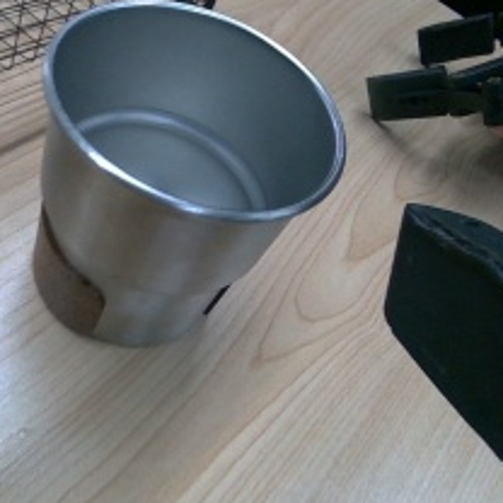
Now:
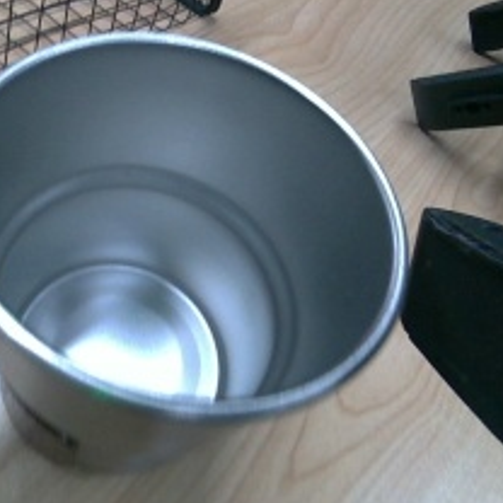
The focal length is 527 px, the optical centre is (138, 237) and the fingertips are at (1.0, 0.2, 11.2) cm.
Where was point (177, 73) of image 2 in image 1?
[191, 34]
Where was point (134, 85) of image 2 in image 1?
[158, 42]
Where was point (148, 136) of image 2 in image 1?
[164, 85]
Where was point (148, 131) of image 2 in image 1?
[164, 81]
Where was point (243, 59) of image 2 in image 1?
[239, 25]
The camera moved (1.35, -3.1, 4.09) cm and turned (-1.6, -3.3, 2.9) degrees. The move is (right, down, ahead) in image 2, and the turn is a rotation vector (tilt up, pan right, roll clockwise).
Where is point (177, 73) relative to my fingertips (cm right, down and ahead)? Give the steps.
Same point in image 1: (191, 34)
Lens distortion: small
With the camera's turn undone = (191, 34) rotated by (1.6, 3.3, -2.9) degrees = (212, 12)
Disparity in y = 12 − 73 = -61 px
Pixels from centre = 12 − 237 = -225 px
Depth = (focal length × move down − pixels from centre × move ahead) ÷ disparity = (527 × (-3.1) − (-225) × 4.09) ÷ (-61) = (-1633.7 − (-920.25)) ÷ (-61) = -713.45 ÷ (-61) = 11.7 cm
Right of the camera = (x − centre x) × depth ÷ focal length = (177 − 138) × 11.7 ÷ 527 = 0.9 cm
Down from the camera = (y − centre y) × depth ÷ focal length = (73 − 237) × 11.7 ÷ 527 = -3.6 cm
From the fingertips = (right, down, depth) − fingertips = (0.9, -3.6, 11.7) − (1.0, 0.2, 11.2) = (-0.1, -3.8, 0.5) cm
Would closing now pinch that exact spot? no
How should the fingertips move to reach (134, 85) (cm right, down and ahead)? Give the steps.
Same point in image 1: (158, 42)
Lens distortion: small
With the camera's turn undone = (158, 42) rotated by (1.6, 3.3, -2.9) degrees = (178, 23)
Disparity in y = 23 − 85 = -62 px
Pixels from centre = 23 − 237 = -214 px
Depth = (focal length × move down − pixels from centre × move ahead) ÷ disparity = (527 × (-3.1) − (-214) × 4.09) ÷ (-62) = (-1633.7 − (-875.26)) ÷ (-62) = -758.44 ÷ (-62) = 12.2 cm
Right of the camera = (x − centre x) × depth ÷ focal length = (134 − 138) × 12.2 ÷ 527 = -0.1 cm
Down from the camera = (y − centre y) × depth ÷ focal length = (85 − 237) × 12.2 ÷ 527 = -3.5 cm
From the fingertips = (right, down, depth) − fingertips = (-0.1, -3.5, 12.2) − (1.0, 0.2, 11.2) = (-1.1, -3.7, 1.0) cm
Would closing now pinch that exact spot? no
